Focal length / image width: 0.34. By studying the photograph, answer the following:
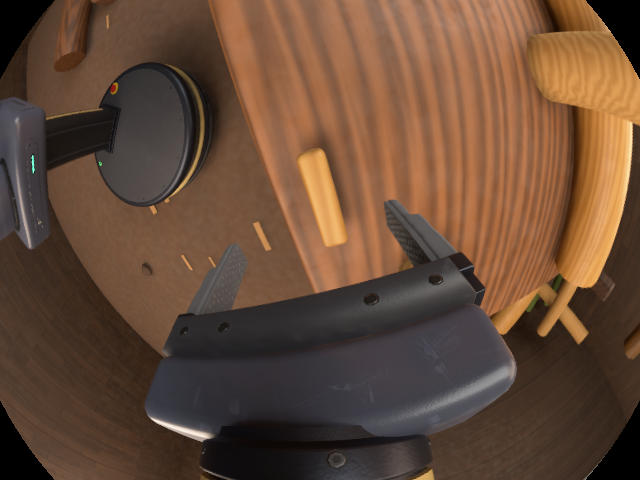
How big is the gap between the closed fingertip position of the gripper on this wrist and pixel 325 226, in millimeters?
120

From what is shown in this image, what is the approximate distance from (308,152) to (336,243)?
124 mm

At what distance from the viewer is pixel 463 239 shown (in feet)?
1.138

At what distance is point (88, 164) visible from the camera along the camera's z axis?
2.380ft

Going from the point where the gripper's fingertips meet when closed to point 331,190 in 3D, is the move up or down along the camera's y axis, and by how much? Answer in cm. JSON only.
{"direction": "up", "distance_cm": 5.5}

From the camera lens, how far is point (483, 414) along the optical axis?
3.373 feet

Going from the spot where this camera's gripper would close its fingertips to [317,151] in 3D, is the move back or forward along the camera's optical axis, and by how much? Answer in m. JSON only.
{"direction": "forward", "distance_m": 0.074}

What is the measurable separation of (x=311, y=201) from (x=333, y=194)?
0.092ft

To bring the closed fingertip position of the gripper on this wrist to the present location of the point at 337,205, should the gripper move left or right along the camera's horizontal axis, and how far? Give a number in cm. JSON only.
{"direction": "right", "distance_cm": 2.8}

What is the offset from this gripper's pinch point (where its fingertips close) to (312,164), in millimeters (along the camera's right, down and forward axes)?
(-2, -81, 79)

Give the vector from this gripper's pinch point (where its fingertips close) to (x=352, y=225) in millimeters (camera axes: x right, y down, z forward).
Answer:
(56, -18, 170)

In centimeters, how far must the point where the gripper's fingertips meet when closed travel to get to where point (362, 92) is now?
20.8

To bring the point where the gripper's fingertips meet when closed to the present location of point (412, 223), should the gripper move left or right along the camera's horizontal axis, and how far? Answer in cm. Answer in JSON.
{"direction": "right", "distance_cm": 5.7}

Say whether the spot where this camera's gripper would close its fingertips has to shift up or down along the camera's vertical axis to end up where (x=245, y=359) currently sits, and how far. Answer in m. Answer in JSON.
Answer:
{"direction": "down", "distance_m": 0.038}

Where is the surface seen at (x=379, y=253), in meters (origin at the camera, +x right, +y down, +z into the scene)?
(0.100, 0.023, 0.354)

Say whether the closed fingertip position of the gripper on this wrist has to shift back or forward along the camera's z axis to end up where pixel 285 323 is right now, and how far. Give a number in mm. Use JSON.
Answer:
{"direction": "back", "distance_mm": 95}

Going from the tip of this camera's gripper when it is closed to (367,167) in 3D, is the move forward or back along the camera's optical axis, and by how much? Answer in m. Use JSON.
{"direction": "forward", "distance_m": 0.126}

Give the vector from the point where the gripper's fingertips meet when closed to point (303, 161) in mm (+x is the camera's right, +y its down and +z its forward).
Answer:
(-12, -84, 77)

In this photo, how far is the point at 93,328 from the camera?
1.041 metres

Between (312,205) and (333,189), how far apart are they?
32 mm
